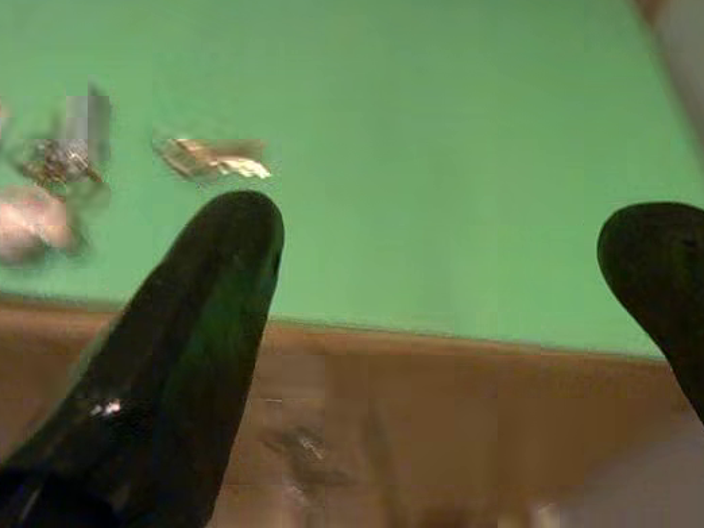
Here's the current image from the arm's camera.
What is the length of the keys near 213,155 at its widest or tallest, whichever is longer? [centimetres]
Around 5.1 centimetres long.

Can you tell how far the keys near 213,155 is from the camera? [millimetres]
Maybe 304 millimetres.

